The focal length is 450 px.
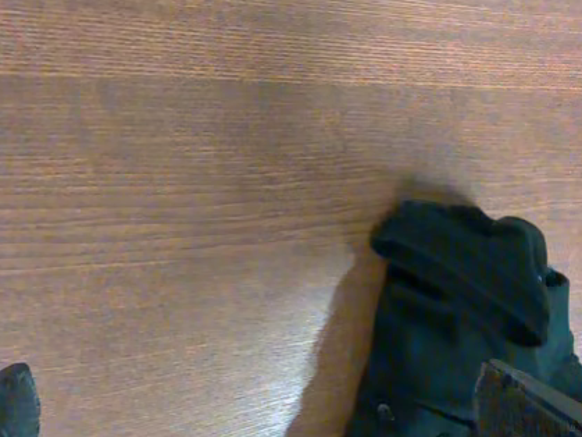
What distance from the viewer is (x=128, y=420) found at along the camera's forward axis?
0.821 feet

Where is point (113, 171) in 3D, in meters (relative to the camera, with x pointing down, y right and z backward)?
(-0.026, -0.099, -0.245)

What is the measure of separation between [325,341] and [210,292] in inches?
3.38

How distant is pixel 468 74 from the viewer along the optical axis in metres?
0.34

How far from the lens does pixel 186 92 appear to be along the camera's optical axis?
0.852ft

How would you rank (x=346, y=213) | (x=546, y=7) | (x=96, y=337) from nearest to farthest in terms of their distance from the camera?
1. (x=96, y=337)
2. (x=346, y=213)
3. (x=546, y=7)

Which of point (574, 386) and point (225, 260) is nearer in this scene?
point (225, 260)

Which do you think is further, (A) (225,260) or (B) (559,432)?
(A) (225,260)

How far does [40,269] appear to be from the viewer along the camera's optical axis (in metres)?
0.23

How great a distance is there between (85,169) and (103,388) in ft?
0.40

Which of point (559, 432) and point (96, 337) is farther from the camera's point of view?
point (96, 337)

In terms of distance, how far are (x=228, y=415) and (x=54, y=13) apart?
0.25m

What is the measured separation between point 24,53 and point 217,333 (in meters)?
0.19

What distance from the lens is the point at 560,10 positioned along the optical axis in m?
0.38

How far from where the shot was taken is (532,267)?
0.890 feet

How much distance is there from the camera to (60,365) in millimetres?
235

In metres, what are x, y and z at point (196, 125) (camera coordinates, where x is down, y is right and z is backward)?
(-0.054, -0.056, -0.262)

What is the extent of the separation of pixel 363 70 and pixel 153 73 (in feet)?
0.45

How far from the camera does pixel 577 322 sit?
0.39 meters

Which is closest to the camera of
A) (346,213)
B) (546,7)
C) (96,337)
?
(96,337)

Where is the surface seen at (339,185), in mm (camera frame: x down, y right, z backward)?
(-21, 31, -300)

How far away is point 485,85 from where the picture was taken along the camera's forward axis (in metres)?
0.35
